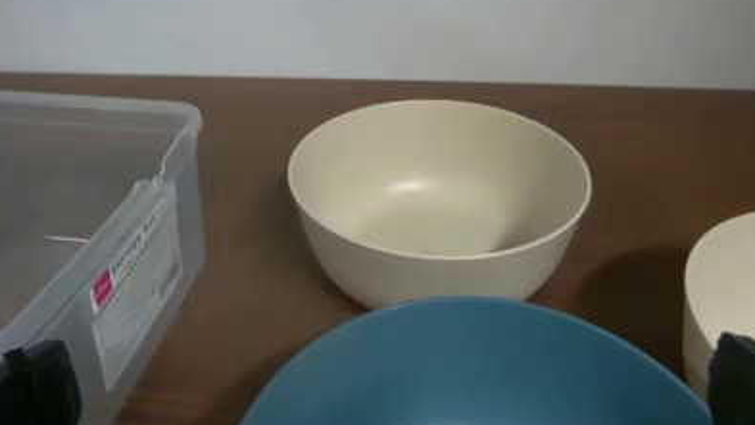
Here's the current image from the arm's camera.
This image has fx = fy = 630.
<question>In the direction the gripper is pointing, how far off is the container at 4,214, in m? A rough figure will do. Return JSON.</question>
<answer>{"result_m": 0.27}</answer>
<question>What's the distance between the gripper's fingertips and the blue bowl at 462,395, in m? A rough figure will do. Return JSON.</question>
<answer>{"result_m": 0.19}</answer>
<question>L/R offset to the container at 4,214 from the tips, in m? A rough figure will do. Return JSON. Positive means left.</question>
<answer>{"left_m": 0.24}</answer>
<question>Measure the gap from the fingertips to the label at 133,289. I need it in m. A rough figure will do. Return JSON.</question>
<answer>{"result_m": 0.22}</answer>
